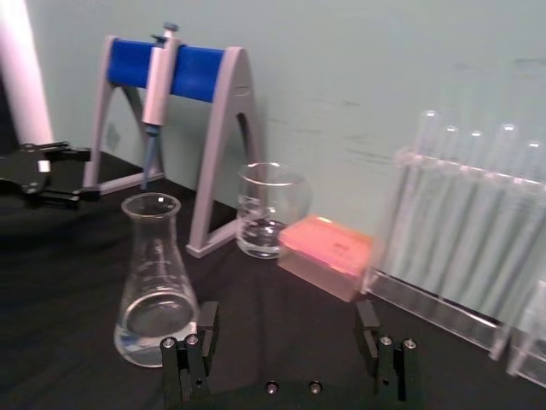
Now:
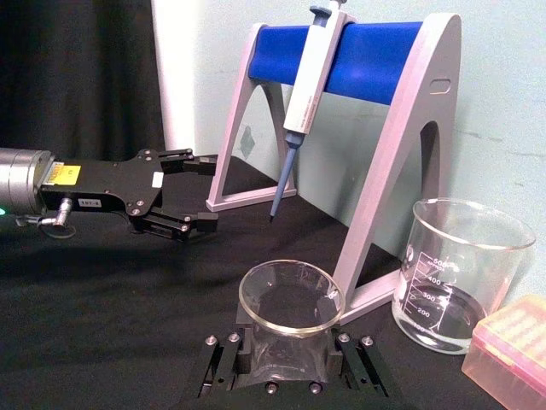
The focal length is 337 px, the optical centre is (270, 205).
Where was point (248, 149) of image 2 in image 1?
[114, 142]
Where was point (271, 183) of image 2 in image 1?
[139, 170]
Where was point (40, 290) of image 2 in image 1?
out of view
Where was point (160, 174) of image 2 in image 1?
[45, 162]
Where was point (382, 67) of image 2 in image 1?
[207, 78]
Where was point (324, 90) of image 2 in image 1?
[170, 92]
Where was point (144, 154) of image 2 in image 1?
[26, 147]
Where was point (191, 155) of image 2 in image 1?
[67, 146]
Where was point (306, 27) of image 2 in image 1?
[151, 45]
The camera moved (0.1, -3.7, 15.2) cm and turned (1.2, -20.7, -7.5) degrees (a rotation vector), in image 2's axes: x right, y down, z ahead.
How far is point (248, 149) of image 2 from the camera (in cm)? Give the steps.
Match in image 1: (114, 142)
Lens distortion: small
With the camera's turn undone = (114, 142) rotated by (-1.2, 20.7, 7.5) degrees = (254, 144)
Disparity in x = 254 - 248 = 6 px, too small to triangulate
Estimated depth ≈ 76.1 cm
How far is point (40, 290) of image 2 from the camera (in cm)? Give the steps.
Match in image 1: out of view, so can't triangulate
Estimated depth ≈ 34.9 cm
